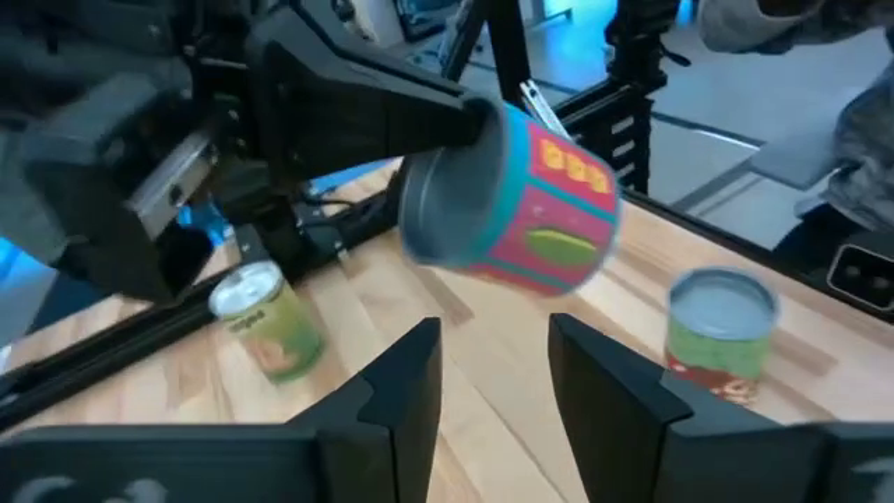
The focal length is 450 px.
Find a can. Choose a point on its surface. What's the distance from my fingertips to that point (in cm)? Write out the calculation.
Where the fingertips would meet: pixel (493, 335), depth ≈ 11.0 cm
Can: pixel (256, 302), depth ≈ 39.0 cm
Ahead = object depth - fingertip depth = 39.0 - 11.0 = 28.0 cm
Right of the fingertips ≈ -17.9 cm
Down from the fingertips ≈ 2.1 cm
Total distance = √(ahead² + right² + down²) = √(28.0² + (-17.9)² + 2.1²) = 33.3 cm
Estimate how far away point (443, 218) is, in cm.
17.0
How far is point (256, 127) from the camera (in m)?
0.152
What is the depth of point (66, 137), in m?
0.094
